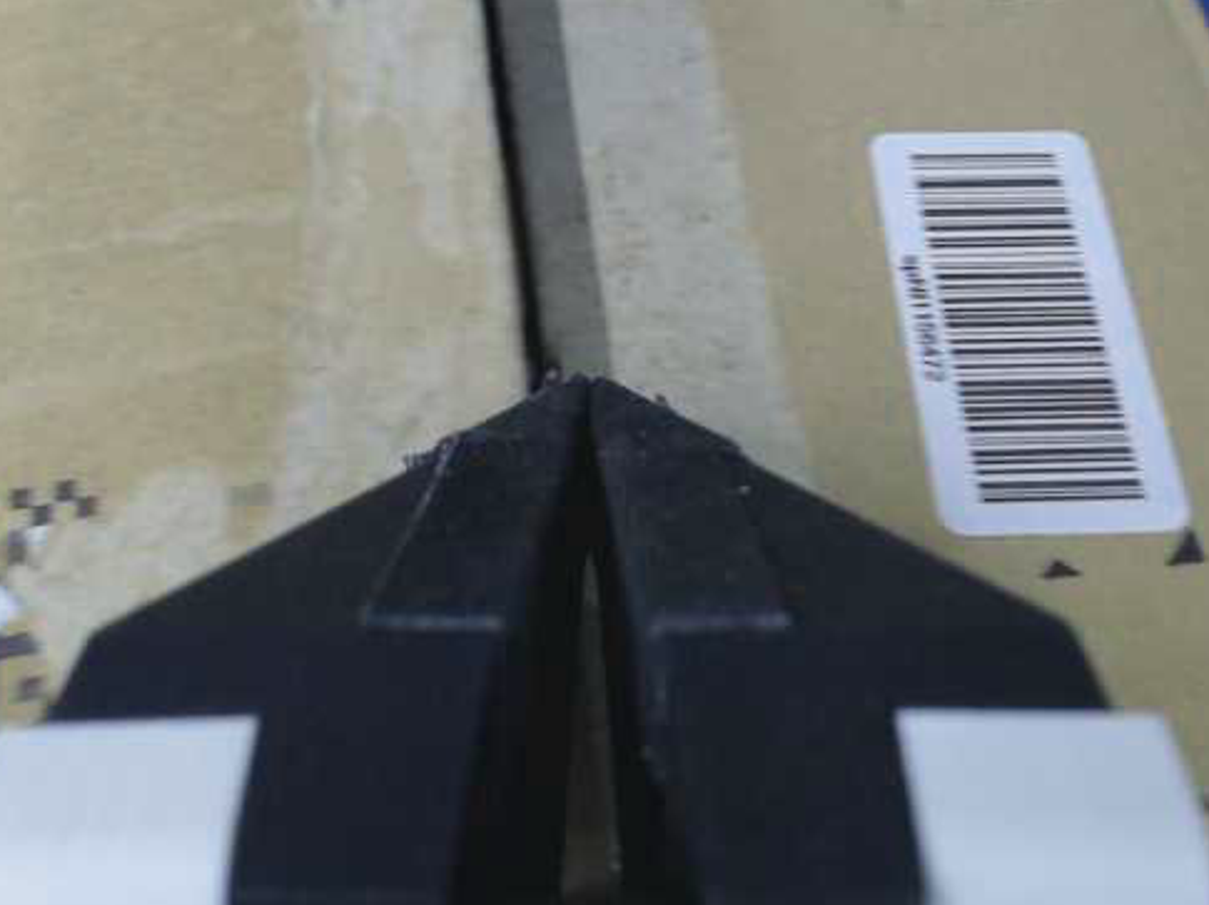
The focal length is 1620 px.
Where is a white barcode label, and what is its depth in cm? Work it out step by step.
Position in the image: (1023, 330)
Opposite edges: (908, 359), (1135, 314)
Size in pixels = sqrt((1135 - 908)^2 + (359 - 314)^2) = 231 px
Physical size ≈ 2.5 cm
Depth = focal length * physical size / size in pixels = 1620 * 2.5 / 231 = 17.5 cm
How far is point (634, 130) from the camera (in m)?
0.18
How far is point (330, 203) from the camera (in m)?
0.17
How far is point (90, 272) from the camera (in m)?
0.16
